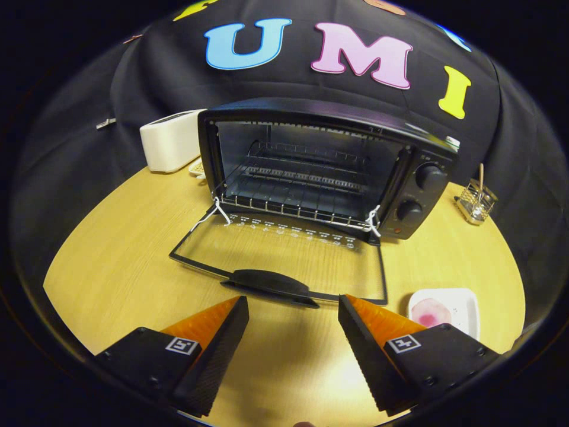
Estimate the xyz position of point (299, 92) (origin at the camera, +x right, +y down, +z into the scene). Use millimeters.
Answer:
(41, -473, 535)

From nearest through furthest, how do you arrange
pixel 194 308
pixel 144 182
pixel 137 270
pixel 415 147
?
pixel 415 147 < pixel 194 308 < pixel 137 270 < pixel 144 182

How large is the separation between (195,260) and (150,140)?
35.8cm

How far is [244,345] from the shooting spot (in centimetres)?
16.0

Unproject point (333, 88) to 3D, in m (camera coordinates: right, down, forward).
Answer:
(0.155, -0.488, 0.507)

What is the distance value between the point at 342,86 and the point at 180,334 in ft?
2.459

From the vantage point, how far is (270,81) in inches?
20.14

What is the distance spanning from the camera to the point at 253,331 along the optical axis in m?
0.175

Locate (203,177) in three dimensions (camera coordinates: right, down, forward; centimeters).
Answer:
(-18.5, -9.5, 40.6)

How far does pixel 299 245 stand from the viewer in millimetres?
274

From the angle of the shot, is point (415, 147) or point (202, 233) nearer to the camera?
point (415, 147)

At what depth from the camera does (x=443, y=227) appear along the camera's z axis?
31.4cm

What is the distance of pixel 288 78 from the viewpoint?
499 millimetres

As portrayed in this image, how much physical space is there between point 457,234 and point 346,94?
58.7 cm

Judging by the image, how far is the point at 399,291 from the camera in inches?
8.33

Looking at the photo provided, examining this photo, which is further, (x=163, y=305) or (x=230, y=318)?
(x=163, y=305)

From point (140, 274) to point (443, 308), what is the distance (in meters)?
0.444

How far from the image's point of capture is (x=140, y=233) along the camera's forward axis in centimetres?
27.9

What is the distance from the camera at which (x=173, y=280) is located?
219 millimetres

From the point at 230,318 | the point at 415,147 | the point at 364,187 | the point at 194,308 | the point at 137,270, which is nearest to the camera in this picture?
the point at 230,318

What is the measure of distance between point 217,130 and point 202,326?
0.238 meters

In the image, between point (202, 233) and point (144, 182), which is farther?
point (144, 182)
